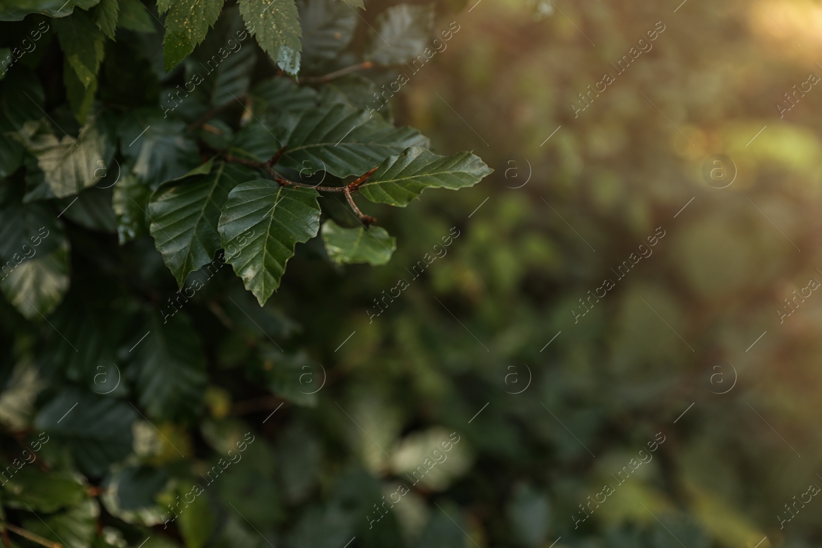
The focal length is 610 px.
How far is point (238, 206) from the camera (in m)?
0.295
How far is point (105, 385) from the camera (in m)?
0.439
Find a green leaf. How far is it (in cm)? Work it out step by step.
Location: (343, 140)
Opposite edges: (283, 142), (424, 137)
Apparent span = √((424 - 283)² + (142 - 137)²) = 141 px
Actual span ≈ 7.8 cm
Depth = focal length × actual span / apparent span = 610 × 7.8 / 141 = 33.7 cm
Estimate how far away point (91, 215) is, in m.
0.399
